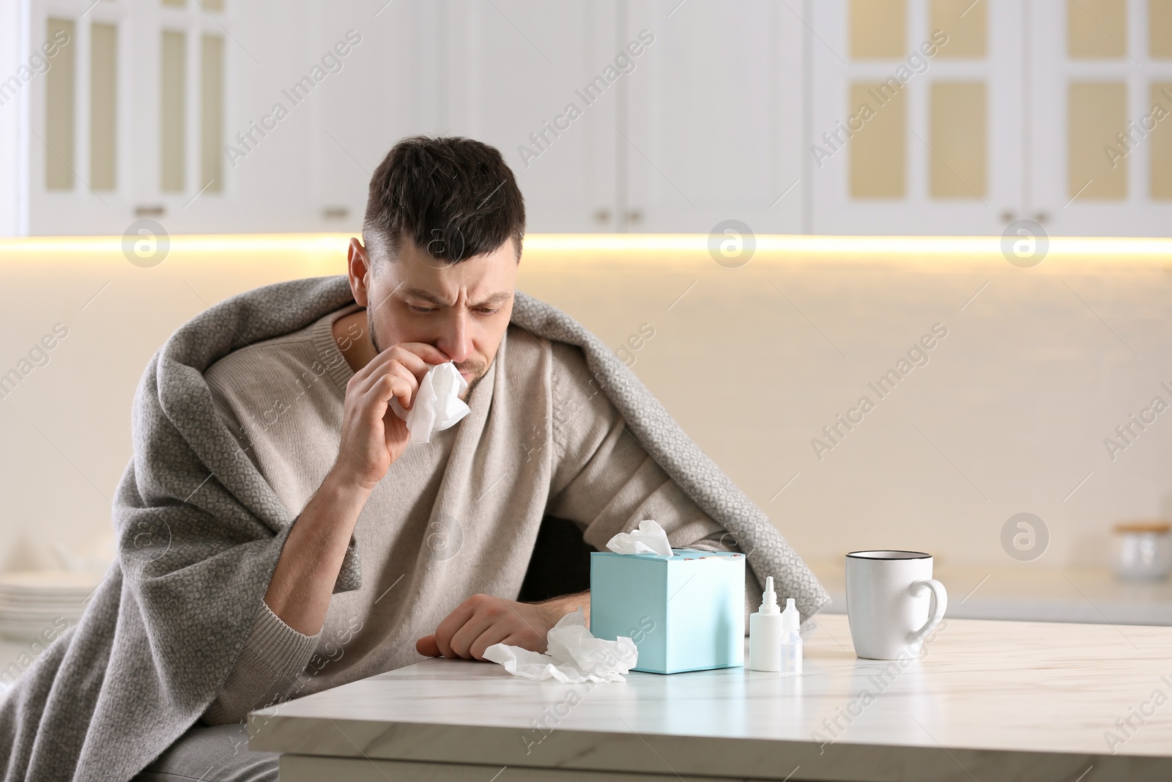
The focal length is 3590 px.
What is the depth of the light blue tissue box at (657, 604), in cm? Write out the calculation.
Edge pixels: (590, 611), (744, 611)
Real span ≈ 13.2 cm
Span in pixels = 744 - 590 = 154 px
Distance = focal length · real span / span in pixels = 3590 · 13.2 / 154 = 307.7 cm
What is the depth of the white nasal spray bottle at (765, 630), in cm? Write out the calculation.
Edge pixels: (767, 576), (767, 672)
Real span ≈ 8.2 cm
Span in pixels = 672 - 576 = 96 px
Distance = focal length · real span / span in pixels = 3590 · 8.2 / 96 = 306.6 cm
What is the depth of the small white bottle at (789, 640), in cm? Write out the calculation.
Edge pixels: (793, 598), (790, 673)
Real span ≈ 6.5 cm
Span in pixels = √((793 - 790)² + (673 - 598)²) = 75 px
Distance = focal length · real span / span in pixels = 3590 · 6.5 / 75 = 311.1 cm
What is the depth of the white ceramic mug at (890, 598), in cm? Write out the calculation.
Edge pixels: (896, 550), (896, 659)
Real span ≈ 9.4 cm
Span in pixels = 659 - 550 = 109 px
Distance = focal length · real span / span in pixels = 3590 · 9.4 / 109 = 309.6 cm
